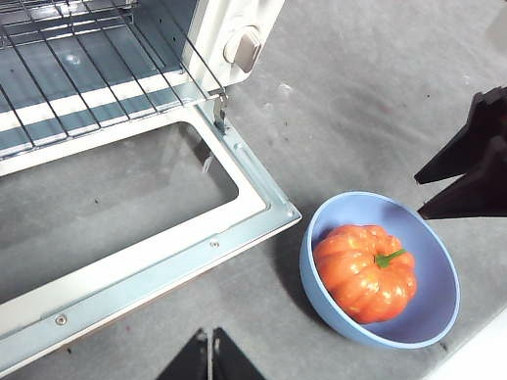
Question: Sorting the image centre and the blue bowl located at (429, 317) by x ascending, which comes first, the object or the centre?
Answer: the centre

Question: If the gripper shifted slightly right, as seen from its camera, would its distance to the orange pumpkin become smaller or larger?
Answer: smaller

Question: If I widen the canvas only on the side opposite where the orange pumpkin lies relative to the gripper, do I extend the left or right edge?
Answer: left

